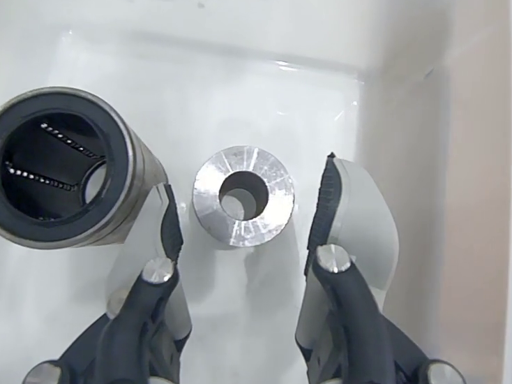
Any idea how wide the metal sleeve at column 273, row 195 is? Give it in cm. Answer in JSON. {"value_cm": 3.8}
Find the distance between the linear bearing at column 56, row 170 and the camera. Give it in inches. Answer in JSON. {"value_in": 5.4}
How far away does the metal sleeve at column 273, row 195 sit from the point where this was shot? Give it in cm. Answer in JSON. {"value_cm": 12.6}
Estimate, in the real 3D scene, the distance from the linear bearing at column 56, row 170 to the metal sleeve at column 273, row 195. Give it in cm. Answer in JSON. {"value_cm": 9.1}
